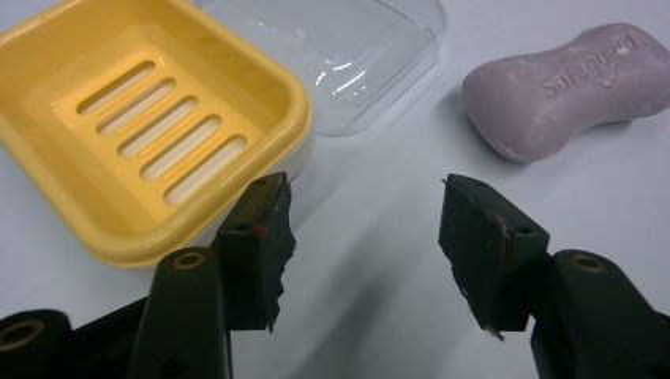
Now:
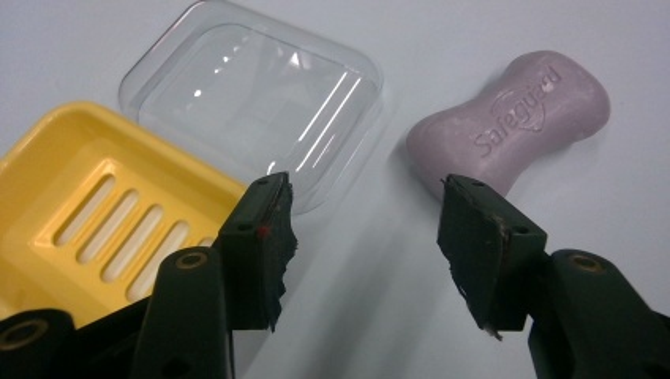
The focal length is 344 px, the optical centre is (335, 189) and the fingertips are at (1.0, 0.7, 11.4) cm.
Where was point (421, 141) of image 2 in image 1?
[482, 78]
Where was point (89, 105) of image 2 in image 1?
out of view
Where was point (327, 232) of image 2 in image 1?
[362, 162]
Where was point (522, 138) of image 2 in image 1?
[590, 90]
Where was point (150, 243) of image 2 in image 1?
[173, 133]
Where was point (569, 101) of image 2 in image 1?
[643, 67]
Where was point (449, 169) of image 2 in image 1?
[508, 105]
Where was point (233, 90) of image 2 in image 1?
[305, 6]
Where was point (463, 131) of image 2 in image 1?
[530, 72]
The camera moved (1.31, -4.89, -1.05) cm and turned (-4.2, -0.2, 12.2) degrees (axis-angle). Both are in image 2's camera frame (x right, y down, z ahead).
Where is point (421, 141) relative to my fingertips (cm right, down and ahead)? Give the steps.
In image 1: (482, 78)
Lens distortion: small
Corrected for the turn = (482, 78) rotated by (4.2, 0.2, -12.2) degrees = (458, 19)
Parallax in y = 19 - 141 = -122 px
Pixels from centre = 19 - 189 = -170 px
Depth = (focal length · move down - pixels from centre · move ahead) / parallax = (344 · (-4.89) - (-170) · (-1.05)) / (-122) = (-1682.16 - 178.5) / (-122) = -1860.66 / (-122) = 15.3 cm
Right of the camera = (x - centre x) · depth / focal length = (421 - 335) · 15.3 / 344 = 3.8 cm
Down from the camera = (y - centre y) · depth / focal length = (141 - 189) · 15.3 / 344 = -2.1 cm
Offset = (right, down, depth) - fingertips = (3.8, -2.1, 15.3) - (1.0, 0.7, 11.4) = (2.8, -2.8, 3.9) cm
Between the fingers? no
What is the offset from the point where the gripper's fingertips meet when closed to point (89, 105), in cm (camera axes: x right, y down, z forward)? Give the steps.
In image 1: out of view, so can't triangulate
Estimated depth ≈ 16.5 cm
Right of the camera = (x - centre x) · depth / focal length = (89 - 335) · 16.5 / 344 = -11.8 cm
Down from the camera = (y - centre y) · depth / focal length = (105 - 189) · 16.5 / 344 = -4.0 cm
Offset = (right, down, depth) - fingertips = (-11.8, -4.0, 16.5) - (1.0, 0.7, 11.4) = (-12.8, -4.7, 5.1) cm
Between the fingers? no
